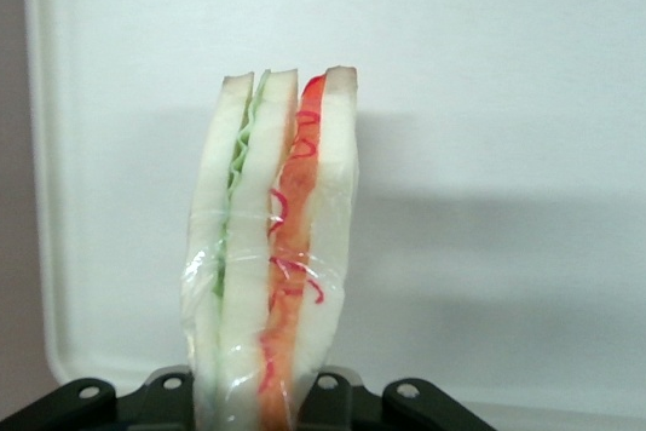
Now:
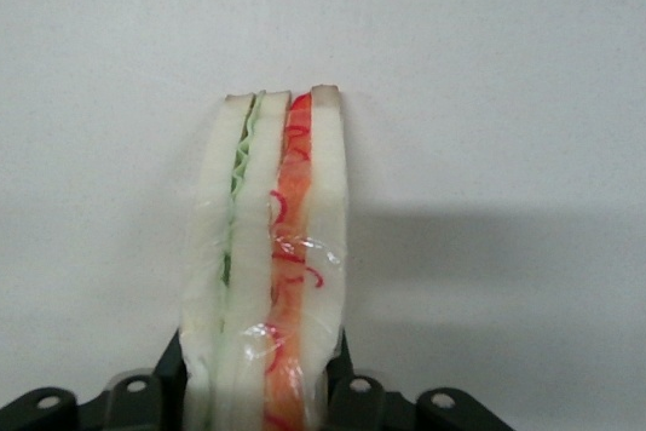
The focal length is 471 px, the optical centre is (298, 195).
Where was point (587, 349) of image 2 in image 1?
[642, 289]
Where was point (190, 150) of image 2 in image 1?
hidden
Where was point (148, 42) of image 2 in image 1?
[288, 34]
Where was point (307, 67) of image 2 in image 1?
[418, 54]
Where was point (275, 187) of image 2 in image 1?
moved
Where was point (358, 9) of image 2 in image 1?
[463, 6]
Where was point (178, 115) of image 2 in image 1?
hidden
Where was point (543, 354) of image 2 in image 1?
[604, 292]
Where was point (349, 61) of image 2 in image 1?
[452, 49]
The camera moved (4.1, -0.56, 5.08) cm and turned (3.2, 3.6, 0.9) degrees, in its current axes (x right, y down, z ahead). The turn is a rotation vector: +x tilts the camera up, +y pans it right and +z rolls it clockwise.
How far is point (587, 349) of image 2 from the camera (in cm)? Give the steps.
In image 1: (642, 289)
Lens distortion: small
Corrected for the turn = (642, 289) rotated by (-3.2, -3.6, -0.9) degrees = (604, 307)
Parallax in y = 307 - 349 = -42 px
Pixels from centre = 307 - 195 = 112 px
Depth = (focal length · move down - pixels from centre · move ahead) / parallax = (471 · (-0.56) - 112 · 5.08) / (-42) = (-263.76 - 568.96) / (-42) = -832.72 / (-42) = 19.8 cm
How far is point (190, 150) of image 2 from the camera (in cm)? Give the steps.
In image 1: hidden, so can't triangulate
Estimated depth ≈ 20.0 cm
